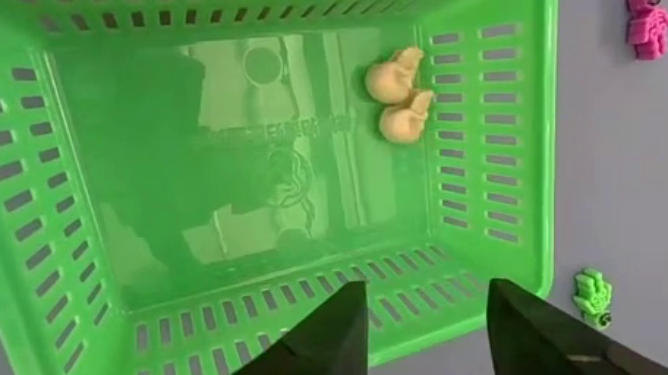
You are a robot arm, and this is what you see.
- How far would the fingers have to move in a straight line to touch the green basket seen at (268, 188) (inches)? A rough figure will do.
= 3
